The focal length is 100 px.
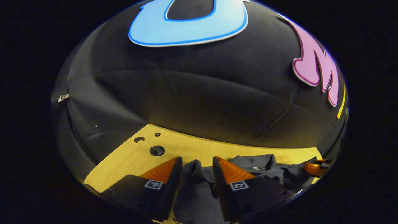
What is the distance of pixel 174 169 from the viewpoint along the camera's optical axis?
0.335 ft

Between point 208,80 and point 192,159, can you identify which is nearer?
point 208,80

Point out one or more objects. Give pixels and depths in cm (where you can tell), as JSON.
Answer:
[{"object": "garment", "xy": [199, 180]}, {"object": "table", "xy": [124, 158], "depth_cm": 22.4}]

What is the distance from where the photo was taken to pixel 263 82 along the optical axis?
0.518ft

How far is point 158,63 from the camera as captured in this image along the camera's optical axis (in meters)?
0.187

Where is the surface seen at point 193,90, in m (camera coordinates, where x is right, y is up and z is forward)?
(-0.012, 0.062, 0.221)

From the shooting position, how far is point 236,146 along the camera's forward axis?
0.350 meters

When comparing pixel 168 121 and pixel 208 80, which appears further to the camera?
pixel 168 121

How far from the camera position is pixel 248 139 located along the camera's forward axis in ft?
1.011

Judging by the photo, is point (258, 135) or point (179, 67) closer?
point (179, 67)

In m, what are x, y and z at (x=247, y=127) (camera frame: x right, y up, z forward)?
(0.142, -0.044, 0.264)

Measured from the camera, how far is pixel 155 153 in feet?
0.921

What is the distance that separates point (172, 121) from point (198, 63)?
24.0 cm

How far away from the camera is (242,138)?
0.310 metres

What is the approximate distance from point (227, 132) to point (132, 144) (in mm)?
343

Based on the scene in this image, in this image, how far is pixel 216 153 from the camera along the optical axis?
316mm

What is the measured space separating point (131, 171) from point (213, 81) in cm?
34.2

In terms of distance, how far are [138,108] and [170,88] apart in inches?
8.00
